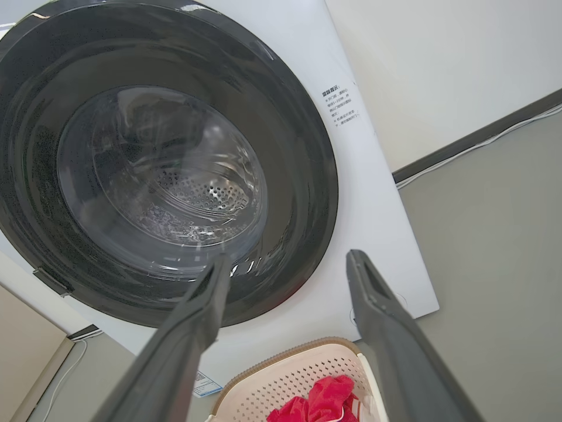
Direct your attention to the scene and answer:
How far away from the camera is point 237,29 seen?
29.7cm

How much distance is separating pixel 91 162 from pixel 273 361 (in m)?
0.45

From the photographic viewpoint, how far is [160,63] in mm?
317

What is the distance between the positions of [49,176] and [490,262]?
77.3 centimetres

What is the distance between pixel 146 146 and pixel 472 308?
620 mm

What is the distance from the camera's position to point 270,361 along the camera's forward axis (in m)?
0.52

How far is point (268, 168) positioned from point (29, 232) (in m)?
0.38

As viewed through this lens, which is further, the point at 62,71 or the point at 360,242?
the point at 360,242

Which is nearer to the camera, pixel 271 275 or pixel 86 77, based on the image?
pixel 86 77

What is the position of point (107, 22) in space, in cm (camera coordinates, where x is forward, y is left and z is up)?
(28.6, 17.3, 18.8)

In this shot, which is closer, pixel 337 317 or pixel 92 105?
pixel 92 105

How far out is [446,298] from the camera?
55.6cm

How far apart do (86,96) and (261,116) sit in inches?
8.64

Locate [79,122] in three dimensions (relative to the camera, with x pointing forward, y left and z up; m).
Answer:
(0.385, 0.268, 0.117)

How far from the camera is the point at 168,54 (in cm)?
30.8

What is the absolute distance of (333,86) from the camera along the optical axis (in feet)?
1.11

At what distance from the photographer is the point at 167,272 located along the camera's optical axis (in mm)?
502

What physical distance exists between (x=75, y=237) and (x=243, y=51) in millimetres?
388

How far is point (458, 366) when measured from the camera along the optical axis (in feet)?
1.51

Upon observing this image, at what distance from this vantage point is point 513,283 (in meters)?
0.51

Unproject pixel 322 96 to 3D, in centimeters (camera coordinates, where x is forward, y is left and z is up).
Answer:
(35.0, -5.2, 13.8)
